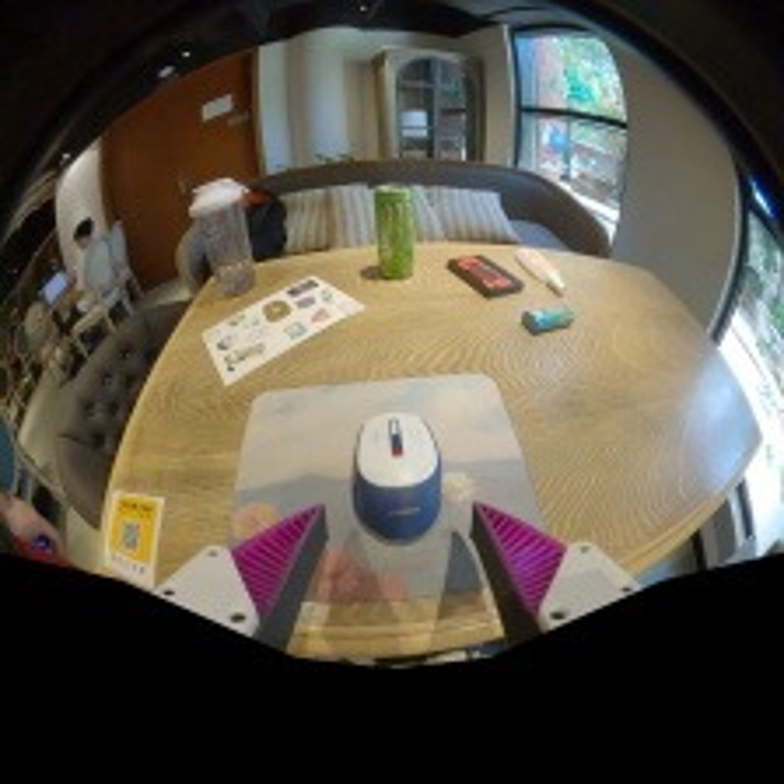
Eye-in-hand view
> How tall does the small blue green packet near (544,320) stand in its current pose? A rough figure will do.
2 centimetres.
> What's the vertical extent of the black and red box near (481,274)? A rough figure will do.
2 centimetres.
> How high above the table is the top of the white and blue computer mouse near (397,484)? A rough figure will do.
5 centimetres.
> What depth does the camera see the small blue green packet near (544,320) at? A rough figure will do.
36 centimetres.
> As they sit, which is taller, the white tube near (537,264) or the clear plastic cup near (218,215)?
The clear plastic cup.
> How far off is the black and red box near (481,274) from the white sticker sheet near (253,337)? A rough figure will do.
36 centimetres.
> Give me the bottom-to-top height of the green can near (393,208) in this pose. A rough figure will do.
14 centimetres.
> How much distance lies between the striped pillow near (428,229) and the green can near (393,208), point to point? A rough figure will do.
79 centimetres.
